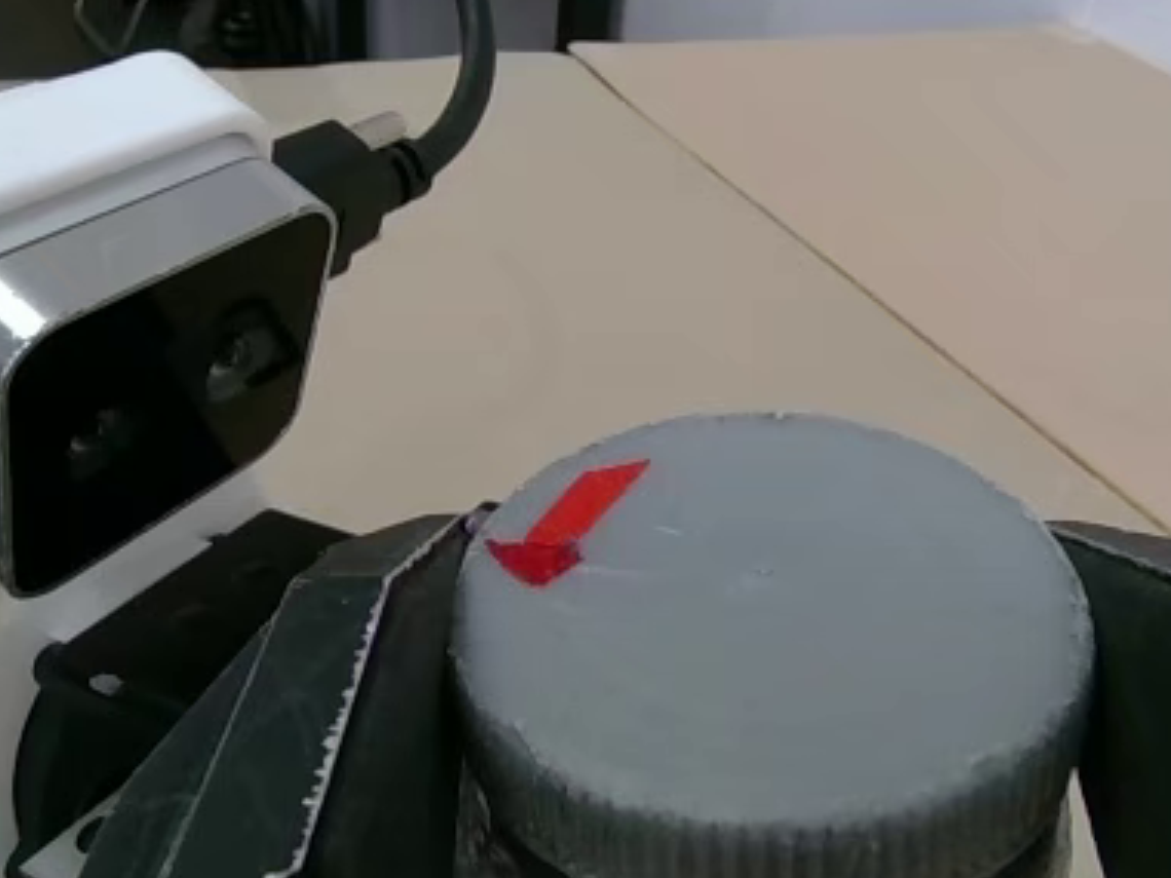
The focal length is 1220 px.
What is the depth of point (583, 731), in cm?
7.7
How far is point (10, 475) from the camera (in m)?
0.109
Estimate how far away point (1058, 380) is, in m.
0.440
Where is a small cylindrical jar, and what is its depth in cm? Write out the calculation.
Position in the image: (775, 660)
Edges: (470, 722), (1065, 812)
Size in pixels = √((1065 − 470)² + (812 − 722)²) = 602 px
Actual size ≈ 4.0 cm
Depth = focal length × actual size ÷ size in pixels = 1220 × 4.0 ÷ 602 = 8.1 cm
